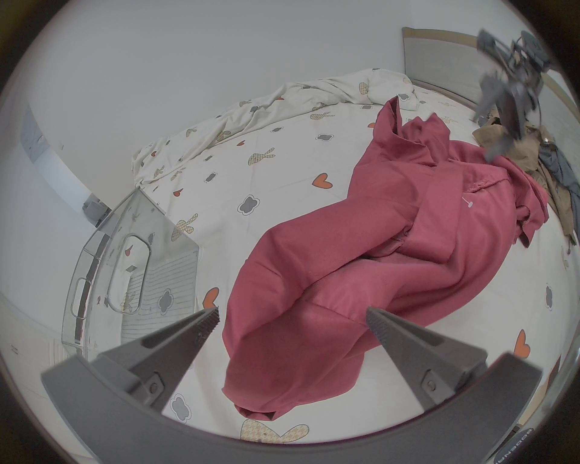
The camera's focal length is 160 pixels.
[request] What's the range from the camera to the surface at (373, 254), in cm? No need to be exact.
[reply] The depth is 14 cm.
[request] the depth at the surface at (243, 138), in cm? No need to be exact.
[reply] The camera is 53 cm from the surface at (243, 138).
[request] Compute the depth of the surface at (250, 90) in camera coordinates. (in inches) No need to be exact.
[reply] Estimated at 28 in.
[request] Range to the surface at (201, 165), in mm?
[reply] Somewhere near 512 mm.
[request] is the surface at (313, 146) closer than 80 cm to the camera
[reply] yes
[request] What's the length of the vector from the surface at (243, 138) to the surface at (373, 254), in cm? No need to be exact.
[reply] Straight line: 60 cm.
